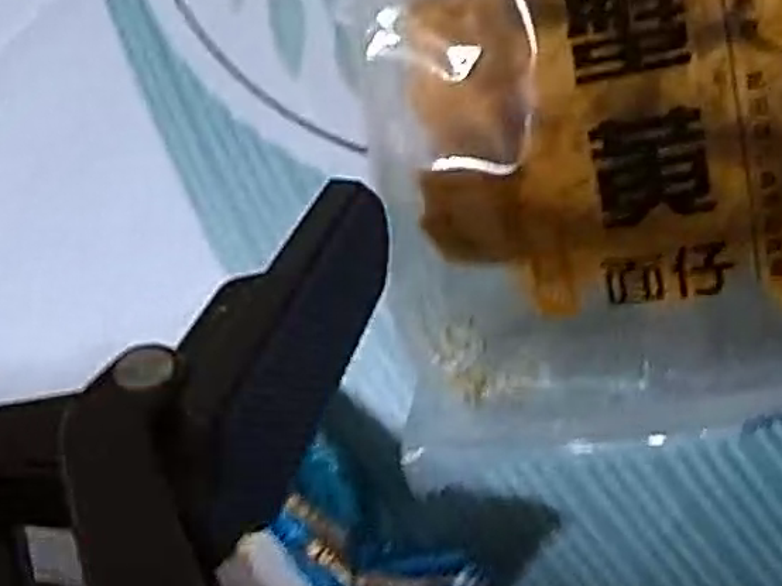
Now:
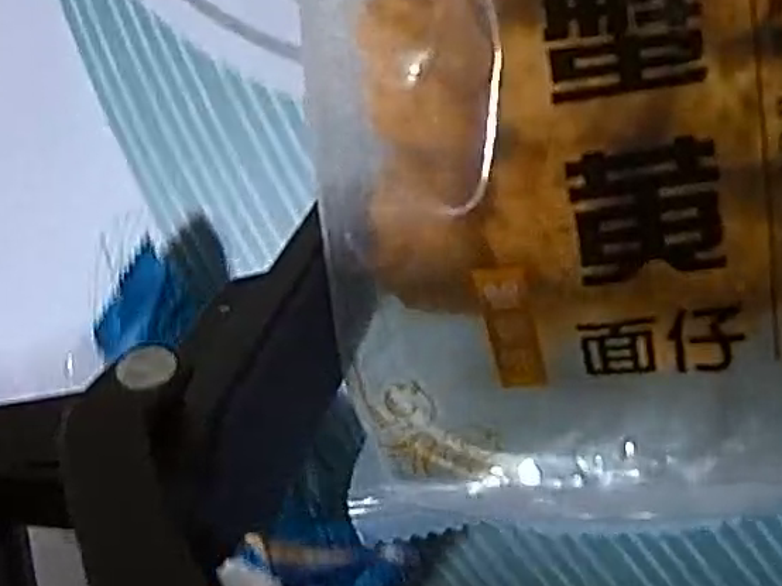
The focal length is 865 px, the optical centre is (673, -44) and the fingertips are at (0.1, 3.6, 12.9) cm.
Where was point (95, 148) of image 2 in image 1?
[181, 234]
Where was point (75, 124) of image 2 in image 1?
[161, 215]
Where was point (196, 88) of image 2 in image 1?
[281, 183]
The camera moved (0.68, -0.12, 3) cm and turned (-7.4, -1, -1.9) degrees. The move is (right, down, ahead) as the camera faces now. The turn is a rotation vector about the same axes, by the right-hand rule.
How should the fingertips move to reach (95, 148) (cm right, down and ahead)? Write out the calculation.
Match in image 1: (181, 234)
Lens distortion: too large to triangulate
Depth: about 13.8 cm
Right of the camera: about -11.3 cm
Down from the camera: about 3.8 cm
Offset = (right, down, depth) - fingertips = (-11.3, 3.8, 13.8) - (0.1, 3.6, 12.9) = (-11.4, 0.2, 0.9) cm
Would closing now pinch that exact spot? no
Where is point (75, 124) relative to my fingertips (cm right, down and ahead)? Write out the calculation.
Match in image 1: (161, 215)
Lens distortion: too large to triangulate
Depth: about 13.9 cm
Right of the camera: about -11.9 cm
Down from the camera: about 3.3 cm
Offset = (right, down, depth) - fingertips = (-11.9, 3.3, 13.9) - (0.1, 3.6, 12.9) = (-12.0, -0.3, 1.0) cm
Would closing now pinch that exact spot? no
